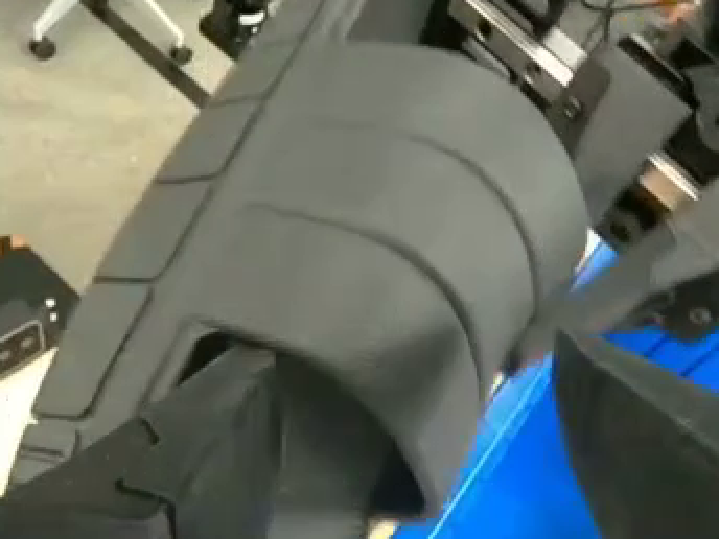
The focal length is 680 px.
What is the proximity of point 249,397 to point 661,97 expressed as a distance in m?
0.13

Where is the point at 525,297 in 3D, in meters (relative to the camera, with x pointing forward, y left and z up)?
(0.133, -0.032, -0.005)

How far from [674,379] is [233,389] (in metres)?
0.05

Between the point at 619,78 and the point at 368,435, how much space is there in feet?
0.36

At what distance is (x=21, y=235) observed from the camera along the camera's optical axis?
155.1 centimetres

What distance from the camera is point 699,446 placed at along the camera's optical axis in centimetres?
6.7

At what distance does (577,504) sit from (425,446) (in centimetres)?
51.9

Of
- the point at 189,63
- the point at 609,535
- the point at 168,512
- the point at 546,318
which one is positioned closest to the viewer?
the point at 168,512

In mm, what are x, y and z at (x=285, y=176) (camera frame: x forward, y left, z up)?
(121, 13, 17)

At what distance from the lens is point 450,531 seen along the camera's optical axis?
53.1 centimetres

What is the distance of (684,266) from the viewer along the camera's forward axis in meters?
0.15

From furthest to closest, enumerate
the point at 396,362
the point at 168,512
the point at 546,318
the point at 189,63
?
the point at 189,63, the point at 546,318, the point at 396,362, the point at 168,512

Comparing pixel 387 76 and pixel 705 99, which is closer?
pixel 387 76

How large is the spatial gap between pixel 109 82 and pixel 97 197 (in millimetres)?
441

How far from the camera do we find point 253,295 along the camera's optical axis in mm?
112

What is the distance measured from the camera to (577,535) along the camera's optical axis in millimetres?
561

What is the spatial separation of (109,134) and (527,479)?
5.143ft

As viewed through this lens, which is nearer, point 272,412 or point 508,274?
point 272,412

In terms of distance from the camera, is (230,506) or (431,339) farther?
(431,339)

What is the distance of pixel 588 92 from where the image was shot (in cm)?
17.3

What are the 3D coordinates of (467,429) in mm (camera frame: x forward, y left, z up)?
(129, -20, -30)

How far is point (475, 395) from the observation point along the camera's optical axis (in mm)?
129

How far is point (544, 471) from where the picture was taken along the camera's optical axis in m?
0.59
